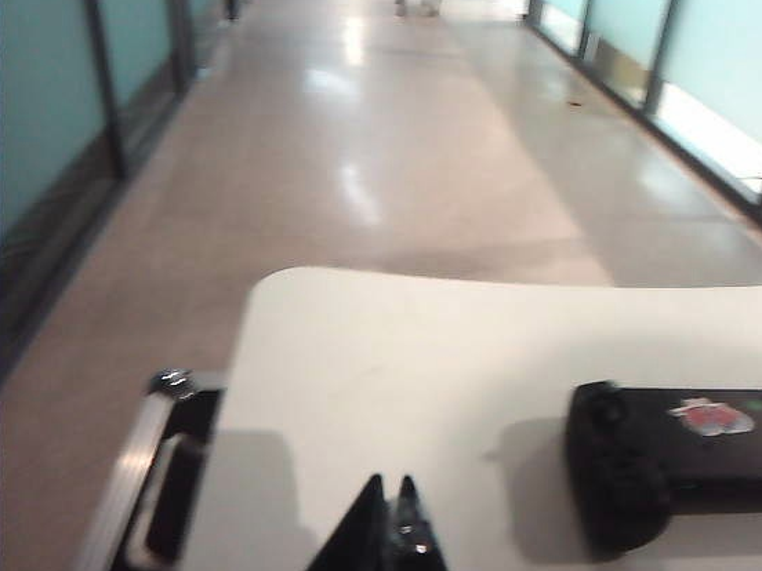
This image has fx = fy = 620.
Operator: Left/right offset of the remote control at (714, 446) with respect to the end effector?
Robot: 176 mm to the right
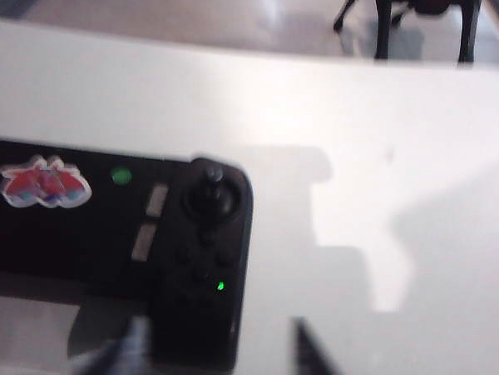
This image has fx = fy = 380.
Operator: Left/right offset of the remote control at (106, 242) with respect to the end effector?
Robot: 63 mm to the left
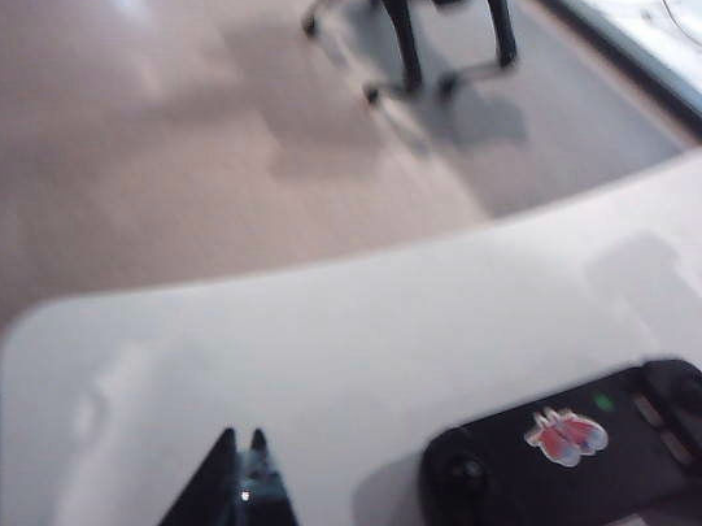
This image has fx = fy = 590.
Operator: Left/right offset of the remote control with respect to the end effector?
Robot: 179 mm to the right
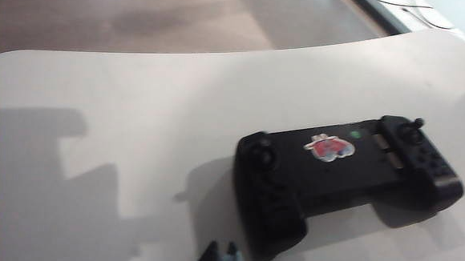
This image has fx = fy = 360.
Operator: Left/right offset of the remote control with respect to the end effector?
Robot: 95 mm to the right
